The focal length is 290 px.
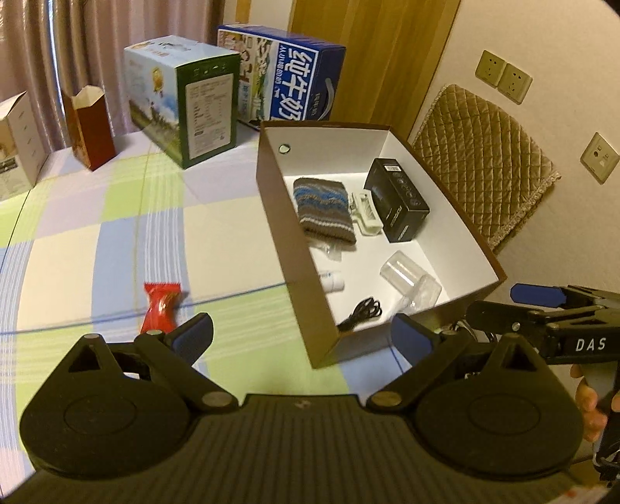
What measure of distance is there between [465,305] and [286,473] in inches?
13.09

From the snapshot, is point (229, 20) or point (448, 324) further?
point (229, 20)

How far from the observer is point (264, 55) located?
1.526 feet

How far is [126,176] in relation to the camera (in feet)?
1.49

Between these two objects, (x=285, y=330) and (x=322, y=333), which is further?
(x=285, y=330)

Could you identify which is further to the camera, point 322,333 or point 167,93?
point 167,93

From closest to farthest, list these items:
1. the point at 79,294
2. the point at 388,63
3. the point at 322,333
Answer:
the point at 322,333
the point at 79,294
the point at 388,63

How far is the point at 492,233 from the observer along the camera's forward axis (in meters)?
0.62

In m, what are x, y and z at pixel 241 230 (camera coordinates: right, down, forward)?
(-0.091, -0.023, 0.423)

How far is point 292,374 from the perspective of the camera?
0.31 meters

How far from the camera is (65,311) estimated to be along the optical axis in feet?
0.93

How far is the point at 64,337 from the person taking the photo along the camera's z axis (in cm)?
26.4

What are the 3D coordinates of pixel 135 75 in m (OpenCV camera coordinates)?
(-0.337, -0.343, 0.434)

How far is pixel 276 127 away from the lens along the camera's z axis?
422mm

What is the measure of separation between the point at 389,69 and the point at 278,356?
759 mm

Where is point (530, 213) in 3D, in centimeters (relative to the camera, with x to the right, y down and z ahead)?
(57.6, -8.3, 56.3)

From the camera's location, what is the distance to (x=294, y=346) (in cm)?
32.7

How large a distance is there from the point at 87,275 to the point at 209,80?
35.1 centimetres

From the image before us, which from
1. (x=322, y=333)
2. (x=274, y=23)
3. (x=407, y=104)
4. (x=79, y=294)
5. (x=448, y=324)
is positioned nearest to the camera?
(x=322, y=333)

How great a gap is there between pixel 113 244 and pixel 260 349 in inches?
10.51

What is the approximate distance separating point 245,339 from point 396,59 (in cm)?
77.4

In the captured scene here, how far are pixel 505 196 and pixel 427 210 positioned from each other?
36.3 centimetres

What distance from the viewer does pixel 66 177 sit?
426mm
